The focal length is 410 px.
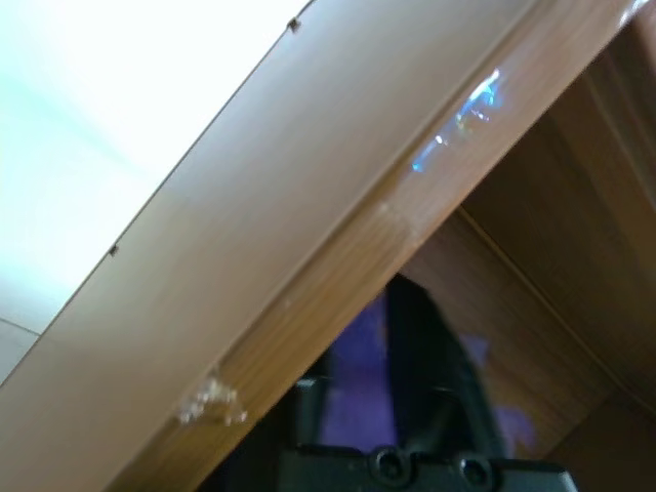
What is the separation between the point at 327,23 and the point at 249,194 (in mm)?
65

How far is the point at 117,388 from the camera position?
0.08 m

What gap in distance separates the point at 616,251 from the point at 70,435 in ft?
0.56

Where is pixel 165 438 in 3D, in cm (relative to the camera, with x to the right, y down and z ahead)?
(-2.2, 2.6, 5.5)

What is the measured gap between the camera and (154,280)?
98 millimetres

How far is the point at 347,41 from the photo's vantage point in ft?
0.30

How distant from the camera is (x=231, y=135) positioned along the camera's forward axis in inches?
4.86

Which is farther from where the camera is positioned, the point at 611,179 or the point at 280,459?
the point at 611,179

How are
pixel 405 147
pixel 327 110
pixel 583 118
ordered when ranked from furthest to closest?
pixel 583 118 > pixel 327 110 > pixel 405 147

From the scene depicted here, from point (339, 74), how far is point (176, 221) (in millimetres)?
61

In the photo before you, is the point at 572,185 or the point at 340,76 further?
the point at 572,185

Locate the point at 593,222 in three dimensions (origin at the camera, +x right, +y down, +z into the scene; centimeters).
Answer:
(9.0, -0.8, 13.5)

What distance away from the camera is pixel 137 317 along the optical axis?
0.300 feet

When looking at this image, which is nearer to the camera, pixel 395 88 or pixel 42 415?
pixel 395 88

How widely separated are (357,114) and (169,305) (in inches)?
2.03

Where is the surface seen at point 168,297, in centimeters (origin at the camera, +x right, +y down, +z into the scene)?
(-3.3, 1.1, 8.4)

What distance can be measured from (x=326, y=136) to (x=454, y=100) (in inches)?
1.00

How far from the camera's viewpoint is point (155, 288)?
94mm

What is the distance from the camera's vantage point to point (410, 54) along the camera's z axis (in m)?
0.07

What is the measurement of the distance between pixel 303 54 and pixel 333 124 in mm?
55

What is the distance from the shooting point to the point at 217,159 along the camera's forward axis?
0.12m

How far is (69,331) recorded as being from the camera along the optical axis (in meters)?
0.14

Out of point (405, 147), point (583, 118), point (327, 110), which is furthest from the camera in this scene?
point (583, 118)
